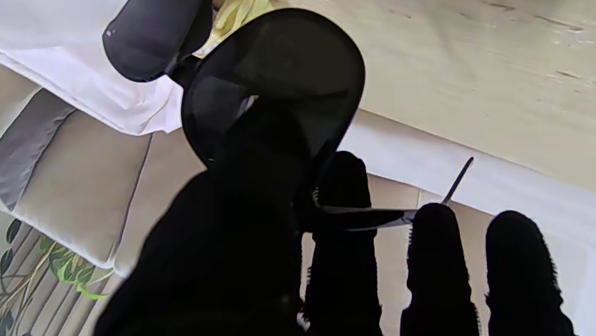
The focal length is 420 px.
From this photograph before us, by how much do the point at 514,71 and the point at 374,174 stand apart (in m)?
0.260

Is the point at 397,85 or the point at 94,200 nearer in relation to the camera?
the point at 397,85

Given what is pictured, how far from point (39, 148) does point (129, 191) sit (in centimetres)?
19.3

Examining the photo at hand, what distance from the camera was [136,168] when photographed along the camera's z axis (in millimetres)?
580

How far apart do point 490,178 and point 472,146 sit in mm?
39

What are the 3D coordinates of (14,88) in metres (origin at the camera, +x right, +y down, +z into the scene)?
(-0.492, -0.141, 0.788)

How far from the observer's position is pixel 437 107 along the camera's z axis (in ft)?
1.152

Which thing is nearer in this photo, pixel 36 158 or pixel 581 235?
pixel 581 235

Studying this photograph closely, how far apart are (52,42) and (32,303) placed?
0.465 m

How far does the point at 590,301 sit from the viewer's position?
365 millimetres

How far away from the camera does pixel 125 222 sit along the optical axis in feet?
1.841

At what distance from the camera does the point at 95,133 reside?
625 mm

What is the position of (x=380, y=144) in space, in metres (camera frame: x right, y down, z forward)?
(0.096, -0.028, 0.471)

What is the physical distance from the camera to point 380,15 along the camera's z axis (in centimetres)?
23.4

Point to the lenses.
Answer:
(275,81)

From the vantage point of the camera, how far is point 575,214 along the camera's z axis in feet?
1.258

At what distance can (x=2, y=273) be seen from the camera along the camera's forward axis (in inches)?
24.77

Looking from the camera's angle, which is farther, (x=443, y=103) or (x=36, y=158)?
(x=36, y=158)
